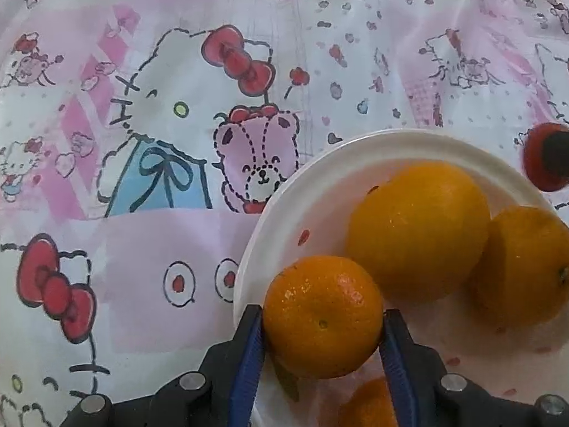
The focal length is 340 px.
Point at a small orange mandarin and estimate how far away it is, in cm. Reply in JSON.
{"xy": [323, 316], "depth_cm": 10.2}
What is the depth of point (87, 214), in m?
0.13
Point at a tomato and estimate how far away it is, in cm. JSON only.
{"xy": [539, 156], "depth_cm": 12.6}
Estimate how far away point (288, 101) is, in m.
0.18
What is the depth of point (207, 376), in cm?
8.0
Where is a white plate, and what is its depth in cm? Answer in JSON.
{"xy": [320, 185], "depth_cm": 15.7}
